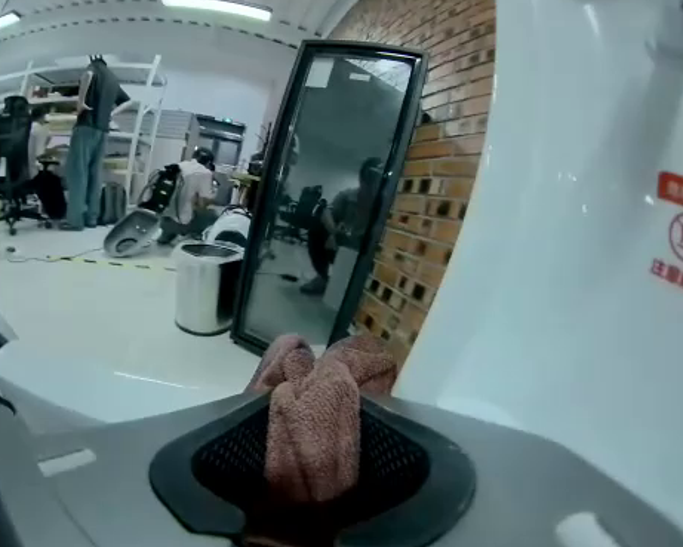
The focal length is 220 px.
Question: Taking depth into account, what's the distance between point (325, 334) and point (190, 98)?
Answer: 408.4 centimeters

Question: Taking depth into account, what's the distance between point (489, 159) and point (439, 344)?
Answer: 8.8 centimeters

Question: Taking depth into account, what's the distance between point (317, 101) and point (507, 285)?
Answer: 70.3 centimeters

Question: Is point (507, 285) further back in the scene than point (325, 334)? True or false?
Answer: false

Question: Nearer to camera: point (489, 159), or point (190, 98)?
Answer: point (489, 159)

